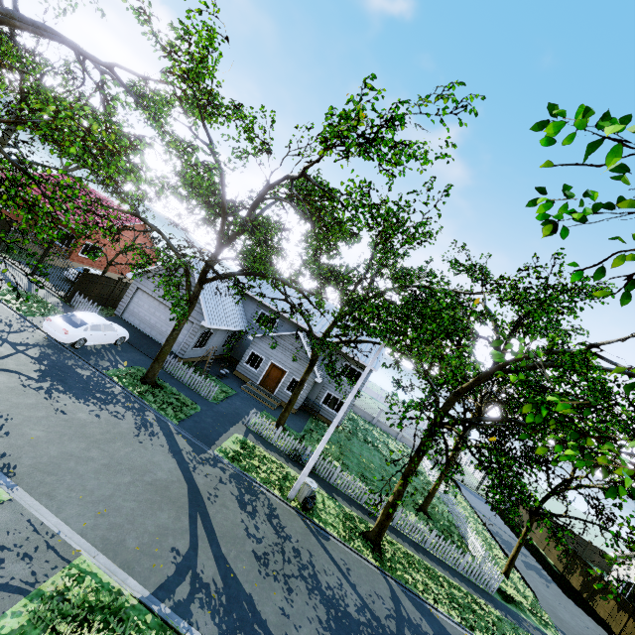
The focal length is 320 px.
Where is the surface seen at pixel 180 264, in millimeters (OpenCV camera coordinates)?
(-5985, -2312, 13828)

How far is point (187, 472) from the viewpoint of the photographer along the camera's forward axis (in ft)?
40.3

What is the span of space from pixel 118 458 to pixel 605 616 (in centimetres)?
3345

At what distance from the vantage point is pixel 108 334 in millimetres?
17797

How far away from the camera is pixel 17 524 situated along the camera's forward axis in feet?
24.2

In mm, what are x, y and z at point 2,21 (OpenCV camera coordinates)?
(-8875, -8344, 8945)

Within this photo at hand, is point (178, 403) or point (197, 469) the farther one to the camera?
point (178, 403)

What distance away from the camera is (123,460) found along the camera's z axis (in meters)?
11.0

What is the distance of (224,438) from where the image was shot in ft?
53.1

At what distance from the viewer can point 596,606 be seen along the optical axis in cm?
2308

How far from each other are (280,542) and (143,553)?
498 cm

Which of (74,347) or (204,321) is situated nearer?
(74,347)

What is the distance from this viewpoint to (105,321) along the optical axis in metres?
17.6

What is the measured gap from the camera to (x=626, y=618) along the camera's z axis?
21.1 m

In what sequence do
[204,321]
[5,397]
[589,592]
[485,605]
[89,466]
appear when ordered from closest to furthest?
[89,466]
[5,397]
[485,605]
[204,321]
[589,592]

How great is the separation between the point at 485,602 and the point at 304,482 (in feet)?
34.7

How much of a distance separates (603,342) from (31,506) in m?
16.9

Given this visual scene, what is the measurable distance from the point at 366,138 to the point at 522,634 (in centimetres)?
2227

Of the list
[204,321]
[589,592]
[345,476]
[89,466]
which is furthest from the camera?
[589,592]

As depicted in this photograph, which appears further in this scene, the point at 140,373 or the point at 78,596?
the point at 140,373

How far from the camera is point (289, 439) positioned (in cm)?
2020

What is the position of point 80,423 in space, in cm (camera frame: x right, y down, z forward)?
(-861, 385, 1155)

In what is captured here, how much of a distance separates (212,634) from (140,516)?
3694 mm
